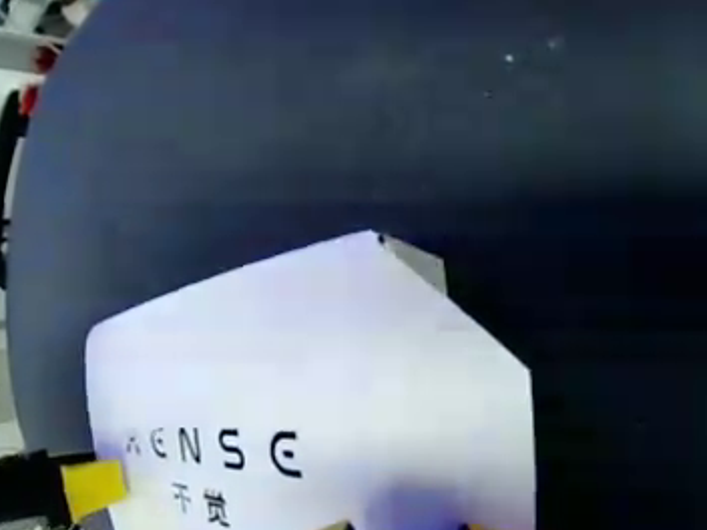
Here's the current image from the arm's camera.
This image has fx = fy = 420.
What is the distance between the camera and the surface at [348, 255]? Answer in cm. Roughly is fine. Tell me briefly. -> The distance from the camera to the surface at [348, 255] is 12 cm.
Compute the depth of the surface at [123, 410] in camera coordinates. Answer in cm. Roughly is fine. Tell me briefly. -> The estimated depth of the surface at [123, 410] from the camera is 18 cm.
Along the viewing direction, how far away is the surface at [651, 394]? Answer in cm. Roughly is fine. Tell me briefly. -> In camera coordinates, the surface at [651, 394] has a depth of 10 cm.
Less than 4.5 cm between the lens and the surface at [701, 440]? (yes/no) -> no
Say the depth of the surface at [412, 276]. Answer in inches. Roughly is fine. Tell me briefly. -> The camera sees the surface at [412, 276] at a depth of 4 in.
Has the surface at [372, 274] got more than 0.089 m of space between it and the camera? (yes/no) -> yes
